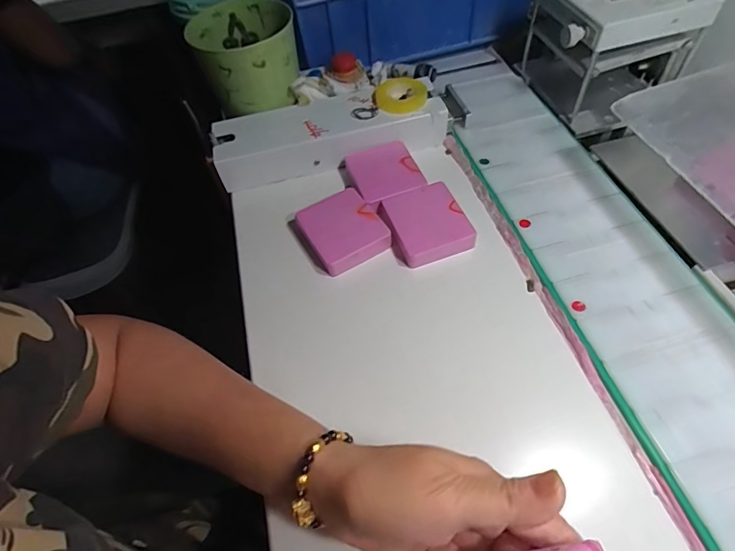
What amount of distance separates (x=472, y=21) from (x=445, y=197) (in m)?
0.325

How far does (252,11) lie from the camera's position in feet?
1.607

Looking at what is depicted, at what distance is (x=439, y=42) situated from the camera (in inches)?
23.82

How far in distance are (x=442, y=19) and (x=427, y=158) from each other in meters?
0.221

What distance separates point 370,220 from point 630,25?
12.30 inches

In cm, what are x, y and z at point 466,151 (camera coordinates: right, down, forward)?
(11.2, -14.1, 48.9)

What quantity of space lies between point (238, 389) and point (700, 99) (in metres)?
0.425

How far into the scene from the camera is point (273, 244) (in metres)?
0.481

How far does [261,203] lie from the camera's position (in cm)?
50.2

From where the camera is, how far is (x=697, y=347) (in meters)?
0.328

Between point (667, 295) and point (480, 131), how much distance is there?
26.0cm

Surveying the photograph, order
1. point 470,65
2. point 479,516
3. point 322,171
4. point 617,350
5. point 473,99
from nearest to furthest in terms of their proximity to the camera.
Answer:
1. point 479,516
2. point 617,350
3. point 322,171
4. point 473,99
5. point 470,65

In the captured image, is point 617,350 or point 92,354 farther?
point 617,350

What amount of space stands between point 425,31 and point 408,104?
7.52 inches

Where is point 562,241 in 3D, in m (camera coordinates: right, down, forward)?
(0.179, -0.032, 0.399)

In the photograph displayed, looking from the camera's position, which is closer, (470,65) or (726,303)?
(726,303)

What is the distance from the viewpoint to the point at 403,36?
590 mm

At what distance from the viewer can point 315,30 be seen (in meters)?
0.549

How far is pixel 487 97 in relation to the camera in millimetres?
537

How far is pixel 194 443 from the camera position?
28.2 centimetres

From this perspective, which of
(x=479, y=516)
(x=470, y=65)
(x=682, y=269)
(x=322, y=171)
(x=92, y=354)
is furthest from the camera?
(x=470, y=65)

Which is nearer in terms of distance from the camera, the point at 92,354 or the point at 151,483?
the point at 92,354

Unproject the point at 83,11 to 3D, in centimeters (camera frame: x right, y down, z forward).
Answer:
(-53.5, -49.7, 81.4)
